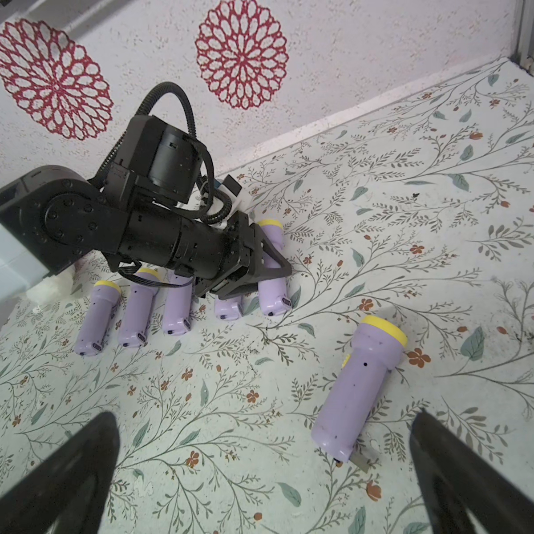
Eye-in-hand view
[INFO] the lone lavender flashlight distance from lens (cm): 26.4
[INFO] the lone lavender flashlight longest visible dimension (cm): 12.1
